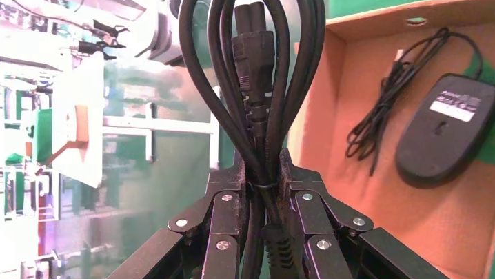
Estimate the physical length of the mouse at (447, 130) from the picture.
10.6 centimetres.
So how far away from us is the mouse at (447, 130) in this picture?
26.2 centimetres.
